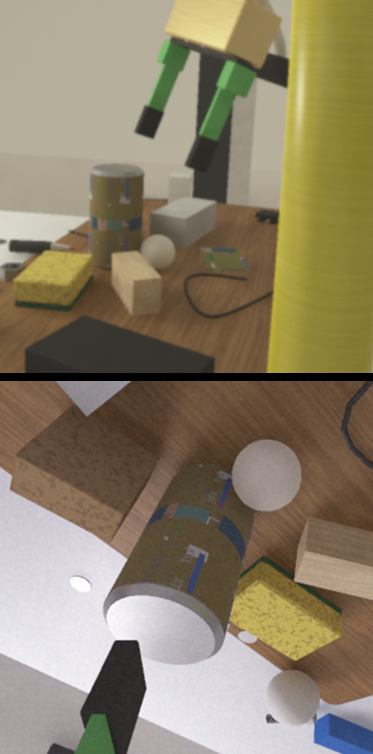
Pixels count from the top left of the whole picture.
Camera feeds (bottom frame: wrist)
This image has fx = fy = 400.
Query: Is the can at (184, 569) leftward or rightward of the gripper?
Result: left
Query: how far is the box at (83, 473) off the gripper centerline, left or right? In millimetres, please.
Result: 108 mm to the left
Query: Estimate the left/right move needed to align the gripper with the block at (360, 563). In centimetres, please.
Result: 6.1 cm to the right
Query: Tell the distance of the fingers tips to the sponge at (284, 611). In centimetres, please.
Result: about 16.4 cm
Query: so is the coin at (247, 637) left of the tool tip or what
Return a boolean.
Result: true
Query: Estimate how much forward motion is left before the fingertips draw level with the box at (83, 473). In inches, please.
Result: about 4.2 in
